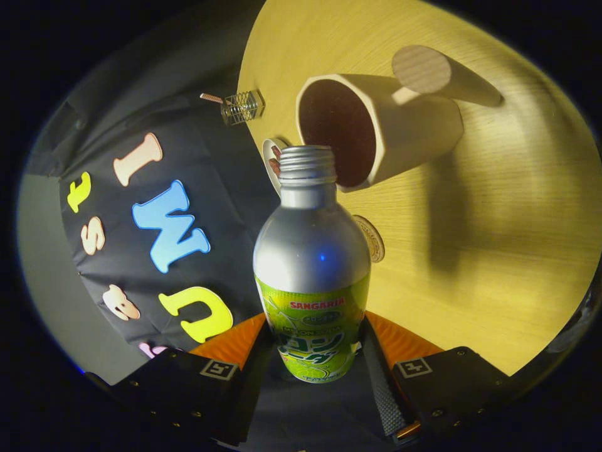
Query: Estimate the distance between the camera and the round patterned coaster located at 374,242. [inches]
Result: 12.1
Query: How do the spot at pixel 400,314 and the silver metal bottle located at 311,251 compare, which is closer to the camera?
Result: silver metal bottle located at 311,251
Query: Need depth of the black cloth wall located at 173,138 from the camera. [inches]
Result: 25.8
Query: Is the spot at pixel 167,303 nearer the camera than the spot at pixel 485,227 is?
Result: No.
